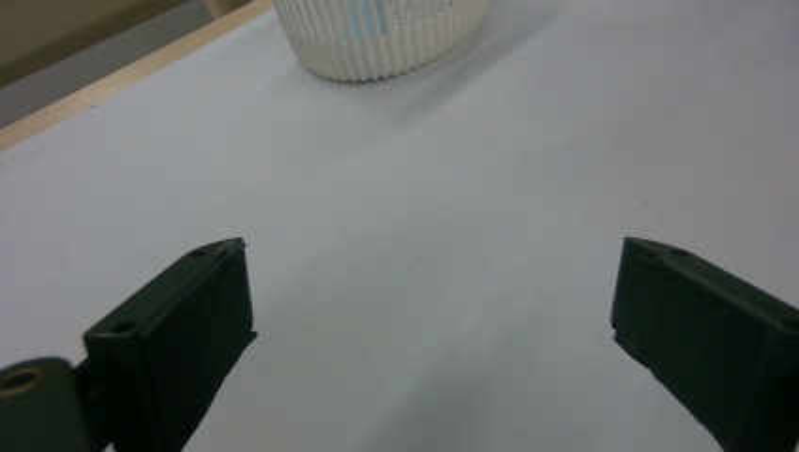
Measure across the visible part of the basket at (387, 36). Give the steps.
True size ≈ 12.0 cm
Edges: (289, 41), (464, 41)
Apparent size = 464 - 289 = 175 px
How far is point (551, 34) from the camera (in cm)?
28.4
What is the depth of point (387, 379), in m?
0.154
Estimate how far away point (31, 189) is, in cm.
26.2
